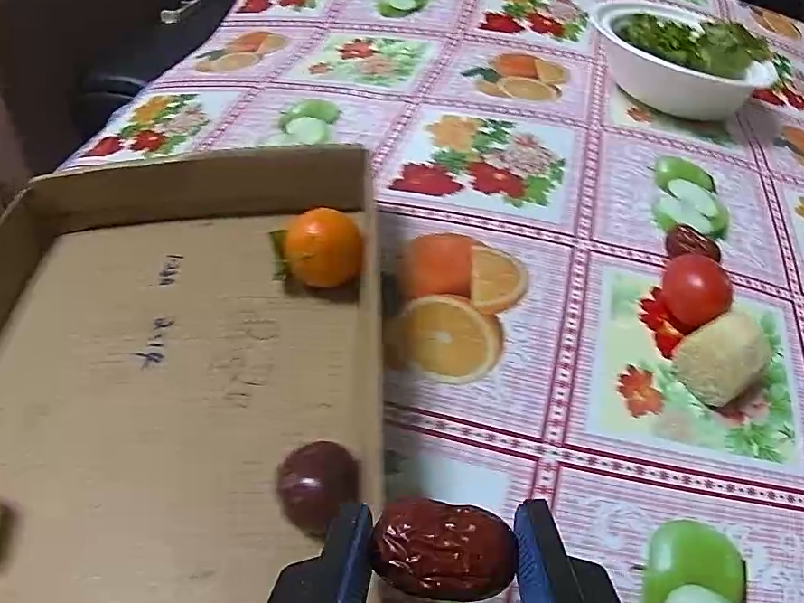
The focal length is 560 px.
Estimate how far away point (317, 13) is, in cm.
43.6
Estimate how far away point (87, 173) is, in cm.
24.4
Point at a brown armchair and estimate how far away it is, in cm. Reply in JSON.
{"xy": [64, 18], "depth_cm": 89.5}
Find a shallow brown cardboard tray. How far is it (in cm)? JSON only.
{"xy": [125, 361], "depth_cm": 21.1}
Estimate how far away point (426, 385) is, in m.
0.216
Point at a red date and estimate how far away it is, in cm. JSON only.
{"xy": [431, 548], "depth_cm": 11.1}
